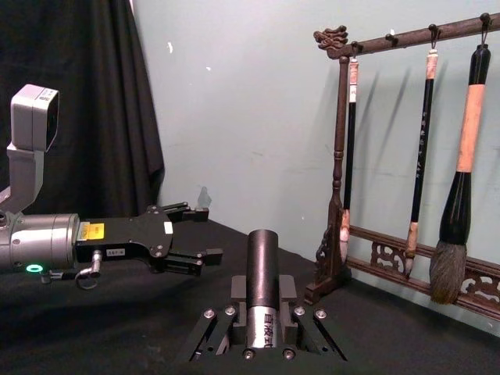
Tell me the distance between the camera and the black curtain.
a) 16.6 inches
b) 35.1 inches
b
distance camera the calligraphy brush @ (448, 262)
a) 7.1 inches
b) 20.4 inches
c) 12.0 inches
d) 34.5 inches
c
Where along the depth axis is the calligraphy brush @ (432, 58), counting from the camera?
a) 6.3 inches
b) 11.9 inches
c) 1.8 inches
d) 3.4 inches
b
